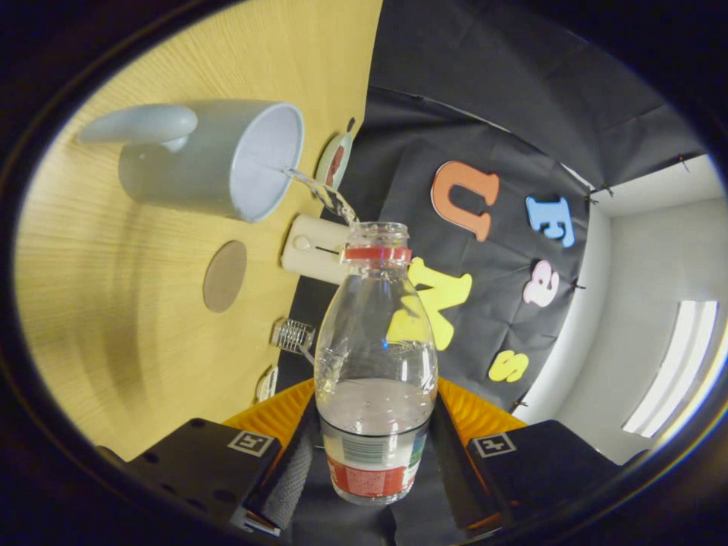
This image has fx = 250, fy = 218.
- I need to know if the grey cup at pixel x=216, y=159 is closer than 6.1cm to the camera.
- No.
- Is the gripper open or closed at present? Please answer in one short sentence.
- The gripper is closed around a clear bottle.
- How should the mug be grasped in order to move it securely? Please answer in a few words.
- Firmly by its handle, kept upright.
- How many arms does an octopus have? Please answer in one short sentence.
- An octopus has eight arms.
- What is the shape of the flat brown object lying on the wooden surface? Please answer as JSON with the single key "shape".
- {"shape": "round"}
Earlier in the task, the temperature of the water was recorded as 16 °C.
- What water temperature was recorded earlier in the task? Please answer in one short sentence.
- The recorded water temperature was 16 °C.
